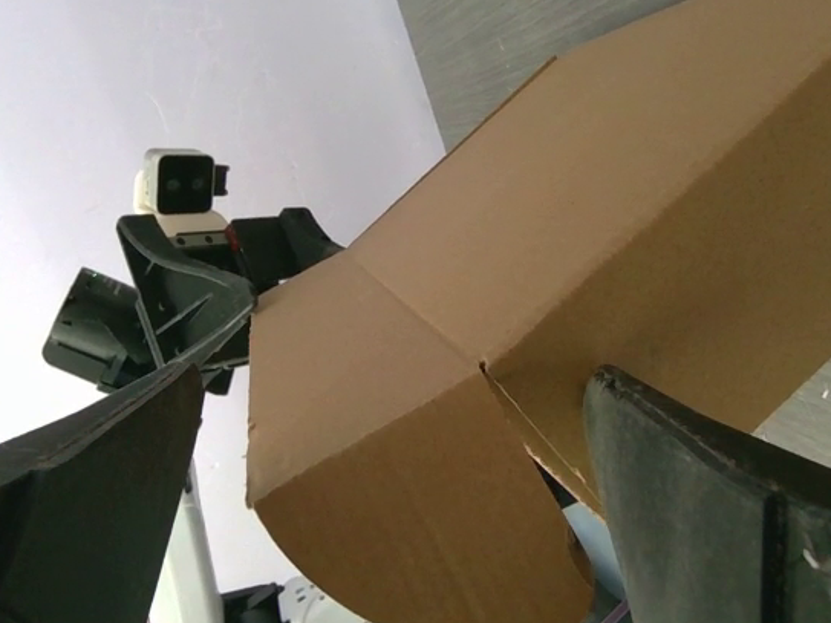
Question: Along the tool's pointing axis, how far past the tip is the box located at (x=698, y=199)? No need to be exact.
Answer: about 28 mm

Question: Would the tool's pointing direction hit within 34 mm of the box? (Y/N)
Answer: N

